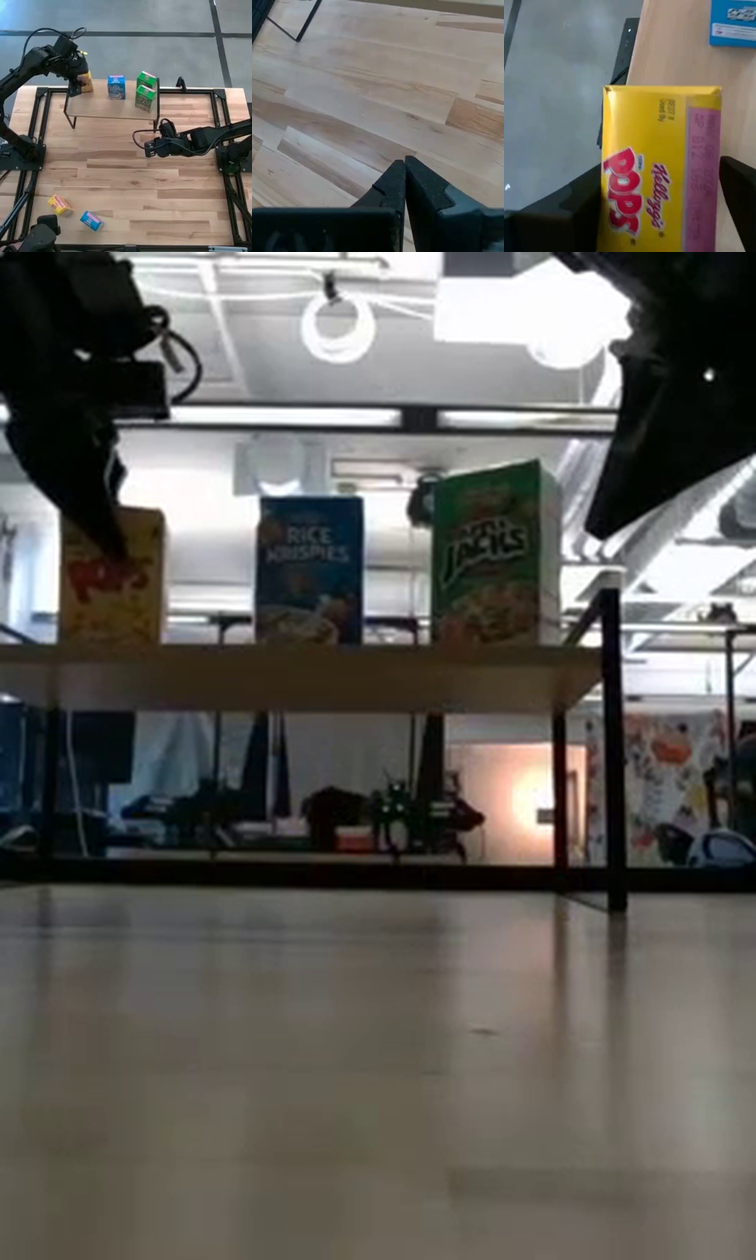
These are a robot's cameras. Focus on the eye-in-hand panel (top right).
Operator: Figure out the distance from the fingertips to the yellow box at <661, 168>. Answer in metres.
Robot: roughly 0.043 m
